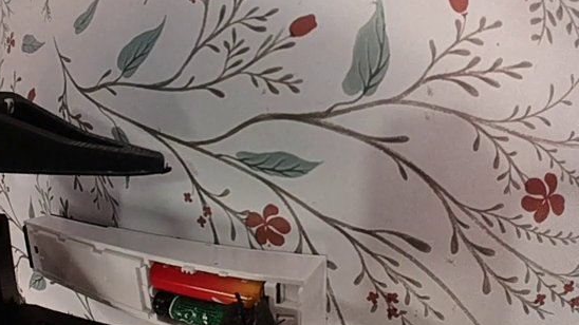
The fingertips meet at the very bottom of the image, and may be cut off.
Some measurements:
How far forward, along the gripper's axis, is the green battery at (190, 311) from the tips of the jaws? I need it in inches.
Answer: 0.4 in
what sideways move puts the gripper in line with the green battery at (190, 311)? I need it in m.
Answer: 0.018 m to the left
